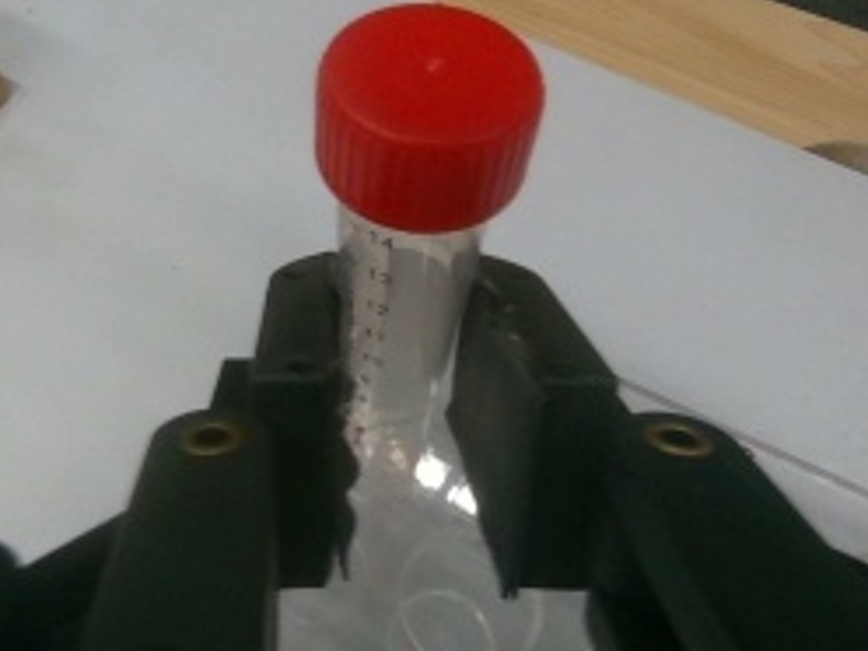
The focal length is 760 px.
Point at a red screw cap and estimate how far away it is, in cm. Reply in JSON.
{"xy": [432, 117], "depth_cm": 5.7}
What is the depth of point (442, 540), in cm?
15.2
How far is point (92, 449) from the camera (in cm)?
18.3
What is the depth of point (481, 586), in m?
0.150
